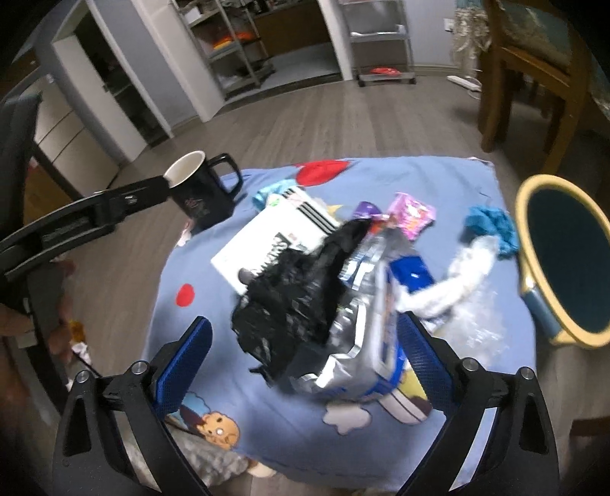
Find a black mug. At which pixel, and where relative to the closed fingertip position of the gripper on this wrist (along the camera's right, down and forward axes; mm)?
[198, 191], offset (-155, -124, 177)

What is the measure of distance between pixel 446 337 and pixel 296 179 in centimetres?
30.5

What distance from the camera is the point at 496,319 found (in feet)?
0.52

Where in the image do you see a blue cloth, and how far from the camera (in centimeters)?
[439,183], 28.3 centimeters

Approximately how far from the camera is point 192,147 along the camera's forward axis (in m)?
1.30

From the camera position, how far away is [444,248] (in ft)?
0.78

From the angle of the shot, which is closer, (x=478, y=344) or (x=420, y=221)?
(x=478, y=344)

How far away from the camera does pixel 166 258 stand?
76.4cm

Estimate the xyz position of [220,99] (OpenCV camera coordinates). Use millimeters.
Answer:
(-760, -1359, 1674)

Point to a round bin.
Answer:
(568, 260)

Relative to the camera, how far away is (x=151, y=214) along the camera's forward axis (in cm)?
99.3

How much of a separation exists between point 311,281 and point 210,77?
221.6 centimetres

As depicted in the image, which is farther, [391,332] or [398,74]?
[398,74]

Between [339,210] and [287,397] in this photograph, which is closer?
[287,397]

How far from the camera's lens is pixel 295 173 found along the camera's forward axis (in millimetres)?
360

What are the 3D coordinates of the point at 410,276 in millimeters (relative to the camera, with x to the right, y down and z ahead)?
(97, 23, 203)

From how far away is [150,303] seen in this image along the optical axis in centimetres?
67.6

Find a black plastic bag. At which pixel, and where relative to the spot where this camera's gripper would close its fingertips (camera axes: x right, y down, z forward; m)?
(301,282), offset (-0.004, -0.016, 0.025)

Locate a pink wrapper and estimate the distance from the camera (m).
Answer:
(412, 214), 0.262 m

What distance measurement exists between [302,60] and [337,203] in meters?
2.67

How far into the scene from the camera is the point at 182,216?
867mm

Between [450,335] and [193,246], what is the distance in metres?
0.37
